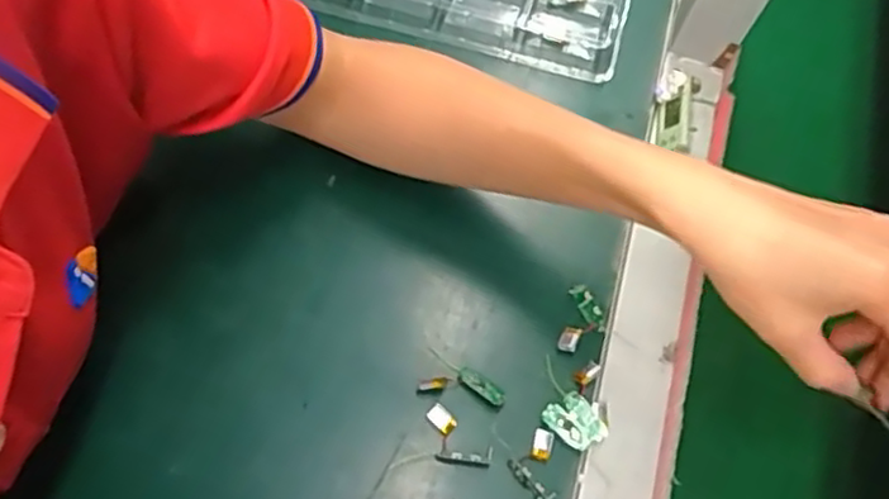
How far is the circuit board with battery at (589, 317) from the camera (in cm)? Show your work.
Edges: (585, 284), (570, 354)
Real size ≈ 4.1 cm
Size in pixels = √((585 − 570)² + (354 − 284)²) = 72 px
Focal length ≈ 770 px
Distance = focal length × real size / size in pixels = 770 × 4.1 / 72 = 43.8 cm
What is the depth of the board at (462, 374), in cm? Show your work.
Edges: (428, 347), (504, 404)
Real size ≈ 5.2 cm
Size in pixels = √((504 − 428)² + (404 − 347)²) = 95 px
Distance = focal length × real size / size in pixels = 770 × 5.2 / 95 = 42.1 cm
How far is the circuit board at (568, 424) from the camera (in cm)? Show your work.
Edges: (546, 406), (599, 442)
Real size ≈ 3.5 cm
Size in pixels = √((599 − 546)² + (442 − 406)²) = 64 px
Distance = focal length × real size / size in pixels = 770 × 3.5 / 64 = 42.1 cm
